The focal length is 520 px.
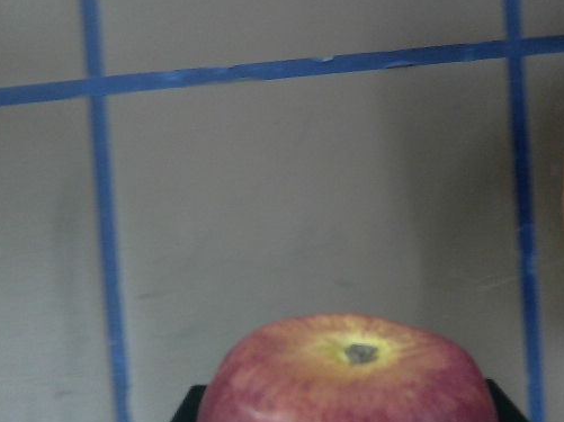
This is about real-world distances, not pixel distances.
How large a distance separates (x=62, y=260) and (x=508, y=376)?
26.4cm

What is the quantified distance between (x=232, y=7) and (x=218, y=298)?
0.536ft

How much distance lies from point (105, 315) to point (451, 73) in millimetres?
239

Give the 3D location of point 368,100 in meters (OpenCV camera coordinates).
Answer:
(0.049, -0.062, 0.294)

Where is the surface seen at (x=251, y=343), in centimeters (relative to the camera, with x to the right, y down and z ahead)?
(-0.9, 3.8, 15.1)

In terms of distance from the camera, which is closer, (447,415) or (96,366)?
(447,415)

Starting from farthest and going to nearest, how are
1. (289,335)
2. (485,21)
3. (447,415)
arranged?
(485,21) → (289,335) → (447,415)

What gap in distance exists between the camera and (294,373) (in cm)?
13.2

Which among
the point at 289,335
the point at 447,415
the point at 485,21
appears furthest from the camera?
the point at 485,21

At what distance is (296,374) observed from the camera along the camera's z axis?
0.132 metres

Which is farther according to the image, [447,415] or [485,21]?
[485,21]

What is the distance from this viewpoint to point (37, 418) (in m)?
0.302

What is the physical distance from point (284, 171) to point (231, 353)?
0.523 ft

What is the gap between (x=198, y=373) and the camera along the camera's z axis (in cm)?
30.1

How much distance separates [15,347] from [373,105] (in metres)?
0.244

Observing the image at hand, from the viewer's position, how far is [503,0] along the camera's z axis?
292 mm

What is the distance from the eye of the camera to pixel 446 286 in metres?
0.298

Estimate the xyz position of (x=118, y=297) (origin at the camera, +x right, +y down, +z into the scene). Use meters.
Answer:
(-0.092, 0.049, 0.299)

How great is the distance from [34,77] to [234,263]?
0.151 meters

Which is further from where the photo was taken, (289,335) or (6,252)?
(6,252)

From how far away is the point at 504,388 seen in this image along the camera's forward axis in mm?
301

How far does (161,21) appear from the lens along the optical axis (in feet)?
0.959

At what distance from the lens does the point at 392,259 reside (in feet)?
0.977
